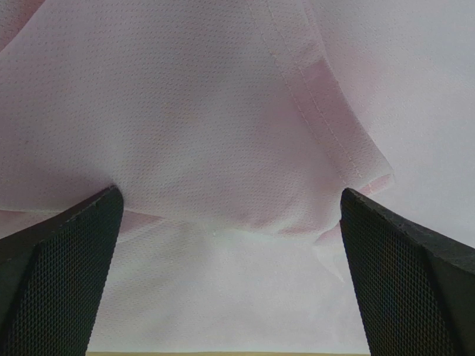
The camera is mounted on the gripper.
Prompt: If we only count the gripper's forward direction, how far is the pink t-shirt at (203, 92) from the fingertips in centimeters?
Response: 2.2

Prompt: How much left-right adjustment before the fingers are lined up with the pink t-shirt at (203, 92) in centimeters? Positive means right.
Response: -0.9

